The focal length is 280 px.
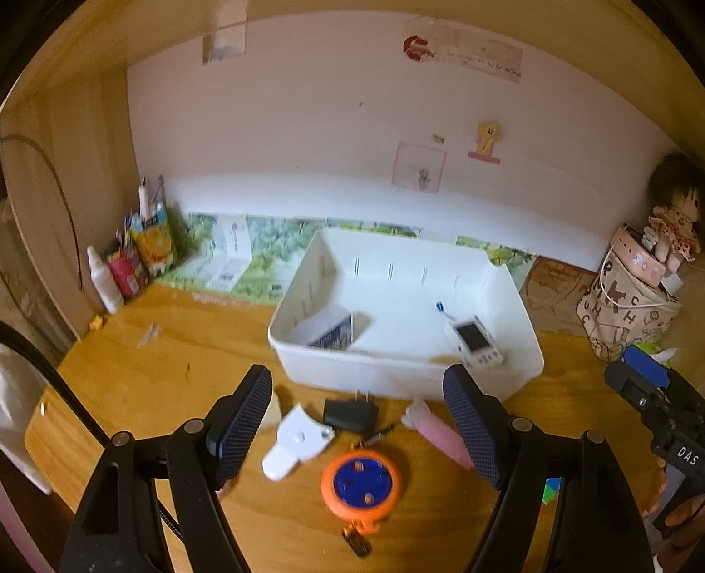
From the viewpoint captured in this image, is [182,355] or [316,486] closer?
[316,486]

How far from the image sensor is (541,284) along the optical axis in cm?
44.6

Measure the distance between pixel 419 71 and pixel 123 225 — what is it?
584mm

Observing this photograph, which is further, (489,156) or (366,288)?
(366,288)

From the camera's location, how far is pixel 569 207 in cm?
34.7

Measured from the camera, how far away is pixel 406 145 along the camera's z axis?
35.3 cm

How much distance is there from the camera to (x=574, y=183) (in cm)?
31.9

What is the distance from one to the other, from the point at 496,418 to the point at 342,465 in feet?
0.656

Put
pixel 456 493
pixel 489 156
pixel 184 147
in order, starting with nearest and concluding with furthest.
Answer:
pixel 456 493
pixel 489 156
pixel 184 147

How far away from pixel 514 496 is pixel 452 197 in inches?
16.04

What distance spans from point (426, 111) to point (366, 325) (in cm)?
31.8

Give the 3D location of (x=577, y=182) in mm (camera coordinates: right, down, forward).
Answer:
(359, -171, 317)

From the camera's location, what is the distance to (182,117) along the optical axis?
0.351 metres

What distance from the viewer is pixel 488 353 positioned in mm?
339

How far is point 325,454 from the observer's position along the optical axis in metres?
0.258

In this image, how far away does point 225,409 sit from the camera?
0.260 ft

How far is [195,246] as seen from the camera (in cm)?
52.0

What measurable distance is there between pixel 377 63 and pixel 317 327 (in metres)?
0.354

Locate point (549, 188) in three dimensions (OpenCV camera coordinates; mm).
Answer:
(309, -157, 338)

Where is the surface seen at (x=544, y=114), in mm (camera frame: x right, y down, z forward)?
(274, -250, 272)

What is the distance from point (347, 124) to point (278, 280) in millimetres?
279

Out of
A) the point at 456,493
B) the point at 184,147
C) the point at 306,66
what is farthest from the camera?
the point at 184,147

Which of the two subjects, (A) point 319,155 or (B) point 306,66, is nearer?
(B) point 306,66
